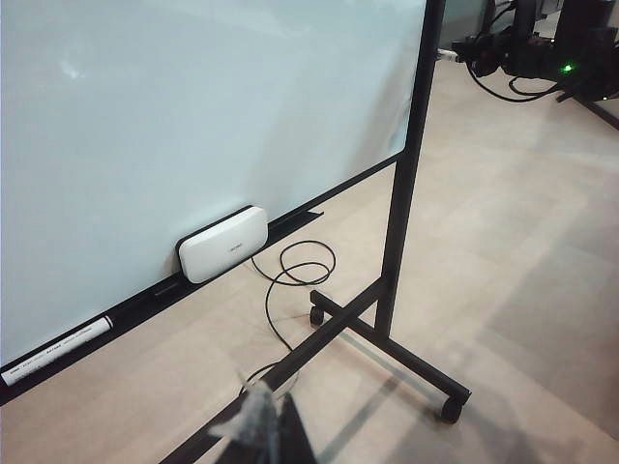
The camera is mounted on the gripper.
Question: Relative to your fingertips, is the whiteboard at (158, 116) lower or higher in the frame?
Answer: The whiteboard at (158, 116) is higher in the frame.

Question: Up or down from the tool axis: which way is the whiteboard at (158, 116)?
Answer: You'd move down.

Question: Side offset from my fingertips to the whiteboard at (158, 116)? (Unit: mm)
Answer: It comes to 158mm to the left.

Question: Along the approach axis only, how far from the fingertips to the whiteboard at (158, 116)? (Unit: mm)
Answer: 386mm from the fingertips.

